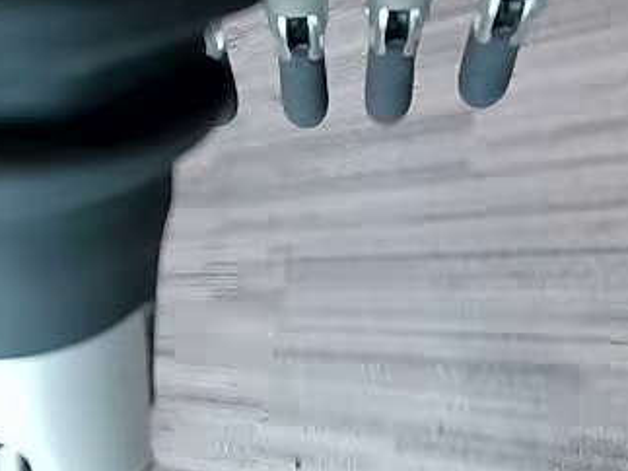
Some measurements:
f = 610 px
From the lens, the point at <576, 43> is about 27.2 inches away.
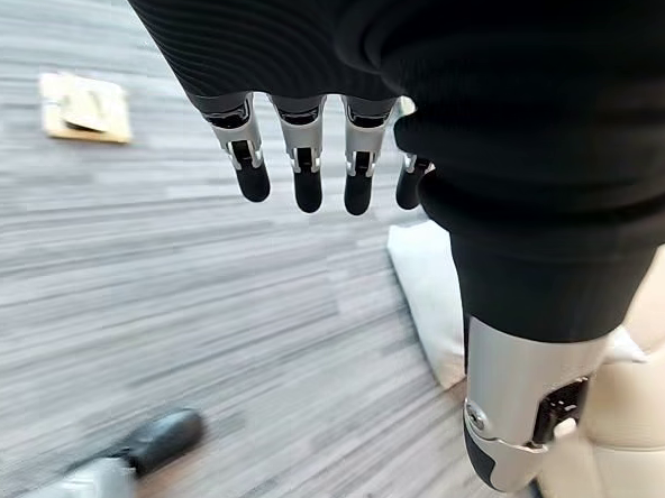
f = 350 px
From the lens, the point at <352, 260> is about 31.1 inches away.
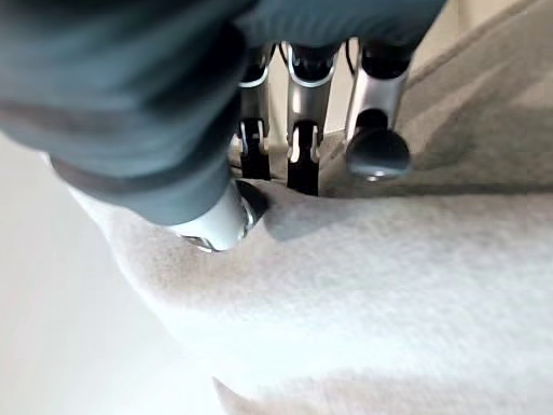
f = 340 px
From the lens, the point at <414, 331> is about 5.0 inches away.
